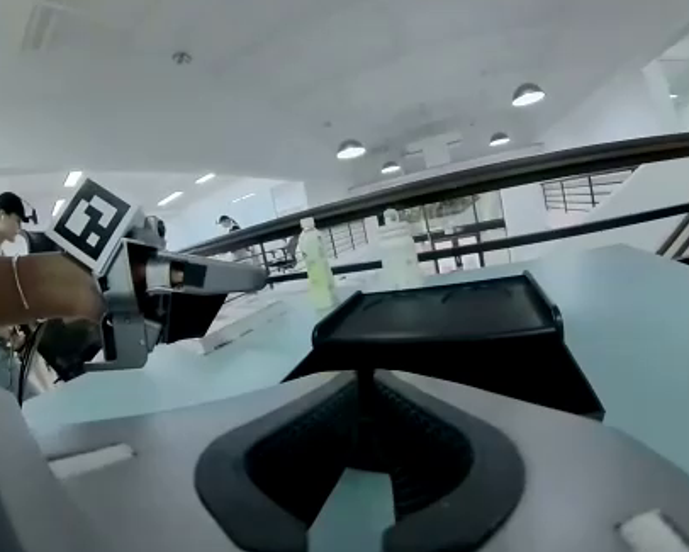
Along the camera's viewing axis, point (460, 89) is 3727 millimeters out.
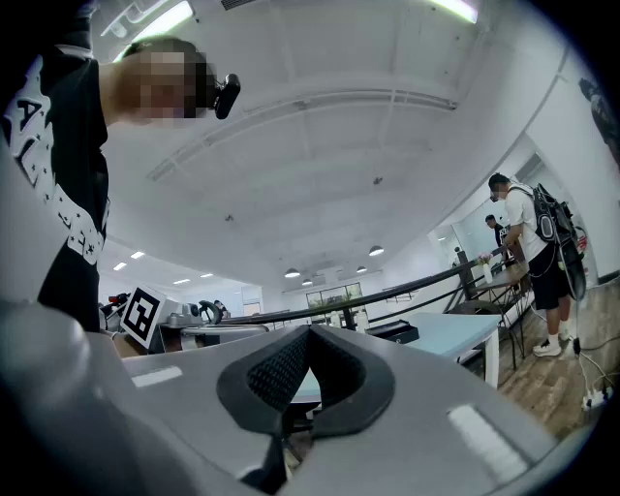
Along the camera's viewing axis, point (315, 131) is 2058 millimeters out.
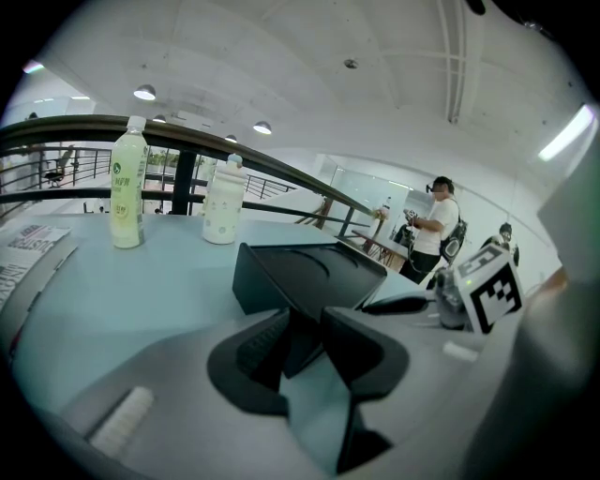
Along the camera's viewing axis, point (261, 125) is 2923 millimeters out.
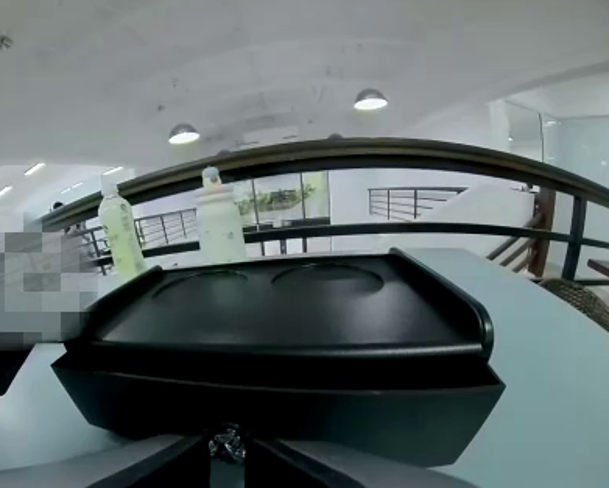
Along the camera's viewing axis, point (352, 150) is 635 millimeters out.
